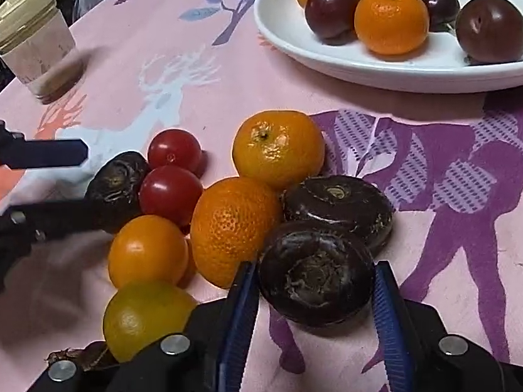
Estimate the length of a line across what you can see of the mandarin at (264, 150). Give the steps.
True size ≈ 4.3 cm
Endpoints: (231, 150), (325, 150)
Apparent size = 325 - 231 = 94 px
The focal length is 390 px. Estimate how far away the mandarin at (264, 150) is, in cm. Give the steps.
Depth = focal length × true size / apparent size = 390 × 4.3 / 94 = 17.8 cm
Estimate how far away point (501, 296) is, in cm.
12.6
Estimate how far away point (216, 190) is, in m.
0.147
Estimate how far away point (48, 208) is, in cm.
14.5
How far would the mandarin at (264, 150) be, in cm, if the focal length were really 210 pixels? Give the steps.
Depth = focal length × true size / apparent size = 210 × 4.3 / 94 = 9.6 cm
